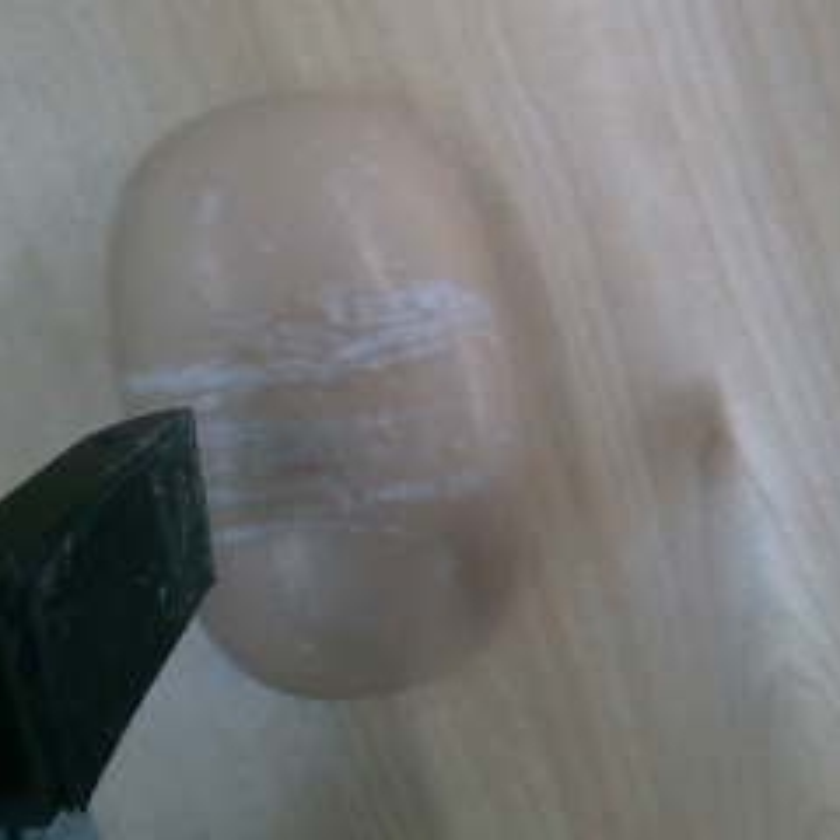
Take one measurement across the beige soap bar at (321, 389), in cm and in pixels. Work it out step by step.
Real span ≈ 9.6 cm
Endpoints: (273, 100), (372, 693)
Apparent span = √((372 - 273)² + (693 - 100)²) = 601 px
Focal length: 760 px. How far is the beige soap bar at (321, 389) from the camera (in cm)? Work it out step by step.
Depth = focal length · real span / apparent span = 760 · 9.6 / 601 = 12.1 cm
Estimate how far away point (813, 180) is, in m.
0.129
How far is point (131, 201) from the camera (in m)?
0.121
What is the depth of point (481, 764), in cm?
13.8
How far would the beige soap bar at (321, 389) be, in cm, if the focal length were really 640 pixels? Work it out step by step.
Depth = focal length · real span / apparent span = 640 · 9.6 / 601 = 10.2 cm
